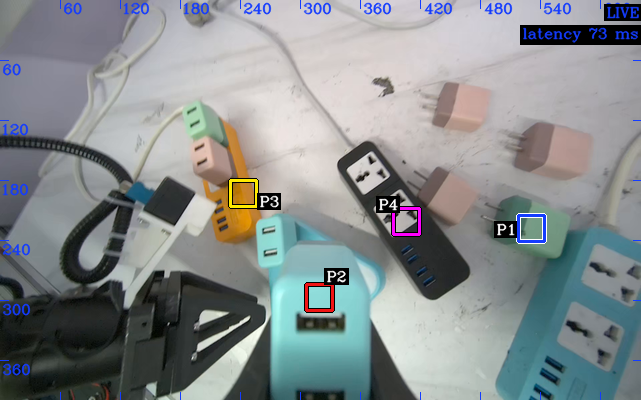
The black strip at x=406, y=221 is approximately 0.051 meters in width.
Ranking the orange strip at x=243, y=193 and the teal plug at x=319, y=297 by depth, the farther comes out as the orange strip.
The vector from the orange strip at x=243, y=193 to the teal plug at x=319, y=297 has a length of 0.234 meters.
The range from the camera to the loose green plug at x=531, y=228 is 0.202 meters.
